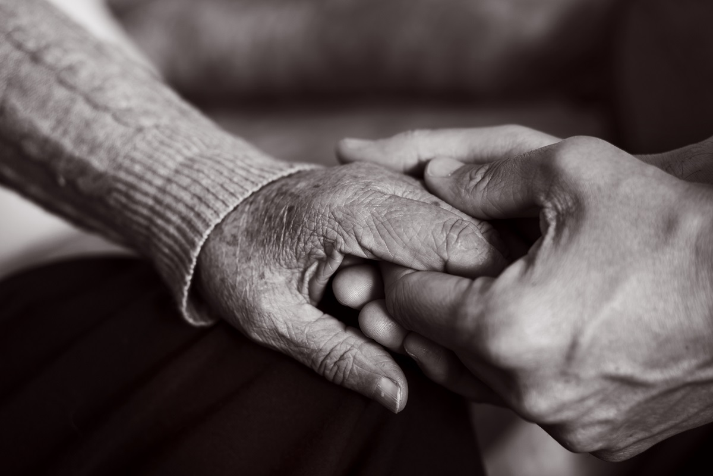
what depth is the ribbed sweater cuff at
[A] 38.0 cm [B] 23.6 cm

A

Edge to edge, how wide is the ribbed sweater cuff?
[A] 1.3 cm [B] 7.5 cm [C] 2.4 cm [D] 4.2 cm

B

